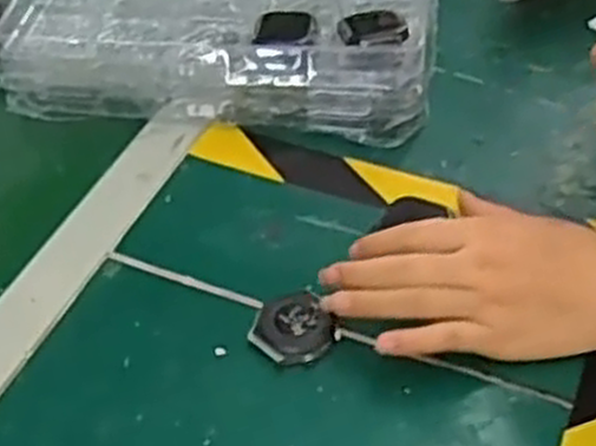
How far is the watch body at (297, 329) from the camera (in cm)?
52.5
